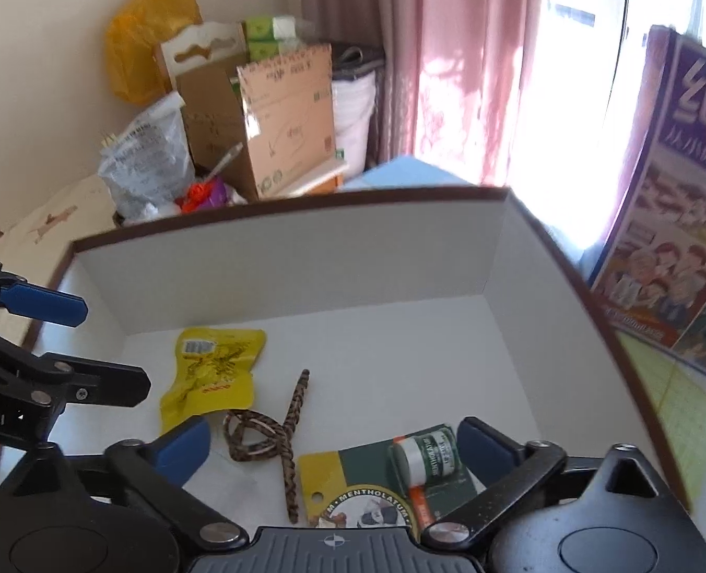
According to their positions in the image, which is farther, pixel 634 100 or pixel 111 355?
pixel 634 100

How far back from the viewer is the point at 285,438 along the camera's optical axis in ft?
0.78

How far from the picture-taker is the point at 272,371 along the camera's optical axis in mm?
292

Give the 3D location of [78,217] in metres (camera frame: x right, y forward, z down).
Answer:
(-0.879, 1.023, -0.246)

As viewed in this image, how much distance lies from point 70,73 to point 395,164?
4.299 feet

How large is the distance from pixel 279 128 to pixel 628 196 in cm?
95.1

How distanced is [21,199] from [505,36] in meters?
1.78

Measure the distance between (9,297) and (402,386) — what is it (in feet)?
0.88

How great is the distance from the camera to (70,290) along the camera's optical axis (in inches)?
9.09

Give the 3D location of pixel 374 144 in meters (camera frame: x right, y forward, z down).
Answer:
(0.091, 1.526, -0.584)

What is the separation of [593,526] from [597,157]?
1.47 metres

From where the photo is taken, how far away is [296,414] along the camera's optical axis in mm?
254

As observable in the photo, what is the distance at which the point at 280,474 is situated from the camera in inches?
9.14

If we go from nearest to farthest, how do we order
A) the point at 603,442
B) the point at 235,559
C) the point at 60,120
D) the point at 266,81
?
the point at 235,559, the point at 603,442, the point at 266,81, the point at 60,120

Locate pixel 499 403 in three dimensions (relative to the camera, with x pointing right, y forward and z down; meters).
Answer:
(0.111, 0.267, 0.085)

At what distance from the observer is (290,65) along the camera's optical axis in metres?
0.94

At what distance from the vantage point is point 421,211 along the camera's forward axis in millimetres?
272

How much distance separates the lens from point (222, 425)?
25.2 cm

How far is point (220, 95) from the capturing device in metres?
0.87

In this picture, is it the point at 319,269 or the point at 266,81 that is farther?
the point at 266,81

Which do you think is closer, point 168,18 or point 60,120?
point 168,18

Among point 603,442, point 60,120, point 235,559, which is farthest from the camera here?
point 60,120

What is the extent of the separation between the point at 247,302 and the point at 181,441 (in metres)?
0.22
